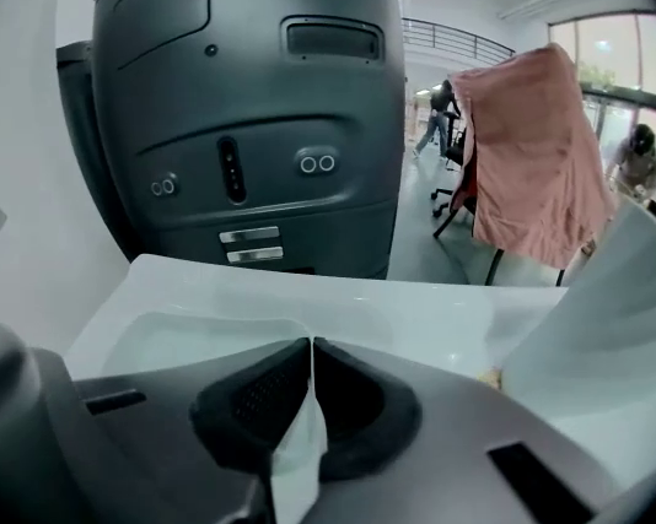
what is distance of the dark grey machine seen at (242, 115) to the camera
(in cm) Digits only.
16.6
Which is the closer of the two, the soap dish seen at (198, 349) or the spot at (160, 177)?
soap dish seen at (198, 349)
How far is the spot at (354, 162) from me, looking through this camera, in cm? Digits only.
23.2
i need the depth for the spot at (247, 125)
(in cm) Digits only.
17.5
